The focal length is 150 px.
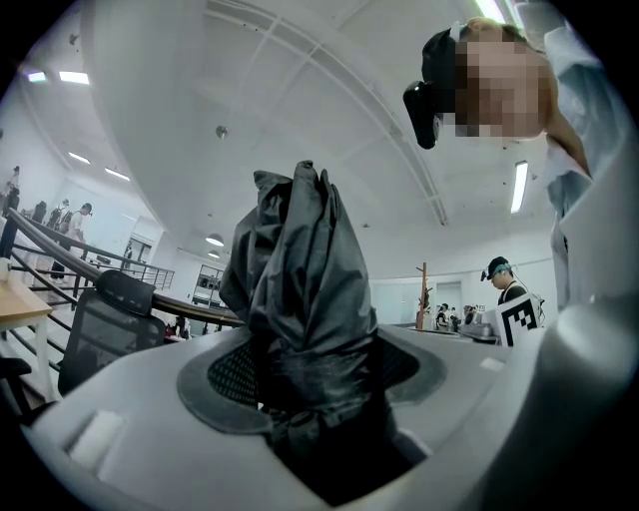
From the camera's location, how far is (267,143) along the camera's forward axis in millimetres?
2335

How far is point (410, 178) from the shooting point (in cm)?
241.8

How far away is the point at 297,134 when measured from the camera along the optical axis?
6.992ft

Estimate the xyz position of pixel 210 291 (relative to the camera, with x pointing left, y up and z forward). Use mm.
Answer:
(4913, -1896, 6166)

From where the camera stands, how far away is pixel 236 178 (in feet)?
10.354

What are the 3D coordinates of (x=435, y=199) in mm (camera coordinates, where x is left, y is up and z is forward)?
(-2488, 1085, 2515)

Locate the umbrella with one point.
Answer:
[300, 290]

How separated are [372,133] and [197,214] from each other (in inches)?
216.36

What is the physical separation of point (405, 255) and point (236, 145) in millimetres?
4712

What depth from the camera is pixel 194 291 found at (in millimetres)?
5645

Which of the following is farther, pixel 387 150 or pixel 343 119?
pixel 387 150

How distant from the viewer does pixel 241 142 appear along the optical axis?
2.288 meters

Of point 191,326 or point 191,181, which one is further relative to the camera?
point 191,326

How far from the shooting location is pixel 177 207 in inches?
129.26

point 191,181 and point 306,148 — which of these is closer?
point 306,148

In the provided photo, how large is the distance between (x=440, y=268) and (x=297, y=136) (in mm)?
4182

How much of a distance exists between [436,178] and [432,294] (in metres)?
3.934

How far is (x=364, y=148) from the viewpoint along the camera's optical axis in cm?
215.5
